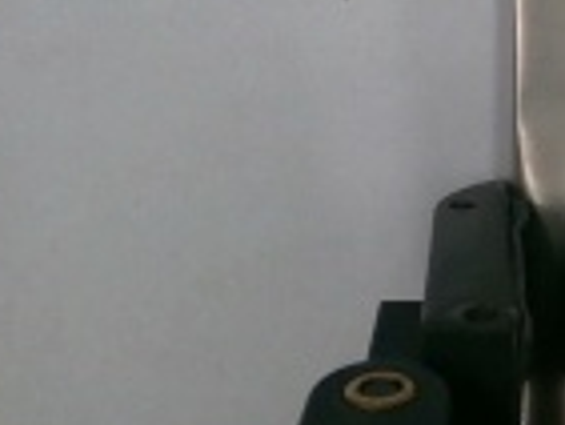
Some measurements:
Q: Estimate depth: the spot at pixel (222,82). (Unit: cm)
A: ~11.0cm.
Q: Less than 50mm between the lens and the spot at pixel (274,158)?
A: No.
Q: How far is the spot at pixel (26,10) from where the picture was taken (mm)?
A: ~113mm.
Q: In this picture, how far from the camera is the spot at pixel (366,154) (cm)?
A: ~10.8cm.
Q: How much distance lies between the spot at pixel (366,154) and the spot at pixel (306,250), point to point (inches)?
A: ~0.6in.
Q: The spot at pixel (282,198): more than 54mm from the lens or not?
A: Yes.
